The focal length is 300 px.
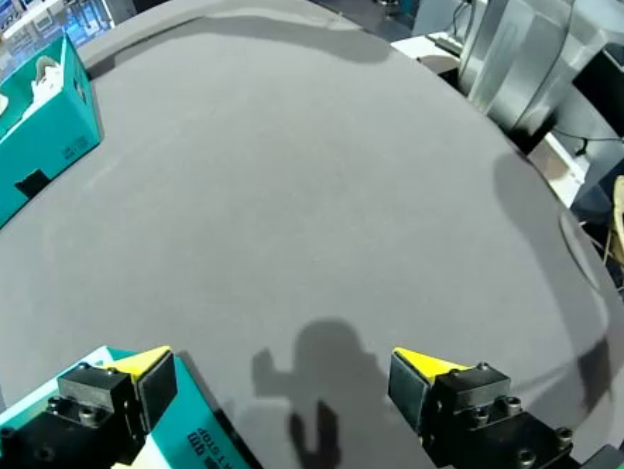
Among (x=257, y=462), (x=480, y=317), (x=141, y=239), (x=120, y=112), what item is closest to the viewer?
(x=257, y=462)

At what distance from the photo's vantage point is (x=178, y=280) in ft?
1.06

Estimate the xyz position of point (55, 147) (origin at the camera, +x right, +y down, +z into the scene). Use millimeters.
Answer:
(-424, -152, 346)

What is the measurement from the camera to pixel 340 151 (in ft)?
1.33

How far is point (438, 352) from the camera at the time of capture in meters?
0.30

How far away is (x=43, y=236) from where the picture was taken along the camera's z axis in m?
0.34

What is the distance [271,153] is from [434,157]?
0.774 ft

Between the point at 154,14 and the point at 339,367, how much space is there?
1049mm

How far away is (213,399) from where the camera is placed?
270 millimetres

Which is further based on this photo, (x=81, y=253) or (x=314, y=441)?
(x=81, y=253)

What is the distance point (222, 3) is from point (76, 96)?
0.54 meters

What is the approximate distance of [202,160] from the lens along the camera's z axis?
0.40 metres

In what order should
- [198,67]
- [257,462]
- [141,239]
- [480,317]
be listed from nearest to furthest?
[257,462], [480,317], [141,239], [198,67]

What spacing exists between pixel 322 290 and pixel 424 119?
32.5cm

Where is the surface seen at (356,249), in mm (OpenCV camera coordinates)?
(52, 17, 346)

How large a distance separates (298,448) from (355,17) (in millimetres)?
2610

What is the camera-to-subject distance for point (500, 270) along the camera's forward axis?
0.34 m

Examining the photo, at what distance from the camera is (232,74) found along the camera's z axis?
48.2 centimetres

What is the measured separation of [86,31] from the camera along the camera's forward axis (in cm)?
131.5

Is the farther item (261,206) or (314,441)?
(261,206)

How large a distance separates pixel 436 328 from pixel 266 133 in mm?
346

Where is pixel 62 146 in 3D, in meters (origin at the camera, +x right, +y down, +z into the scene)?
(-0.415, -0.155, 0.356)

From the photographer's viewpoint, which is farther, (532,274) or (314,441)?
(532,274)
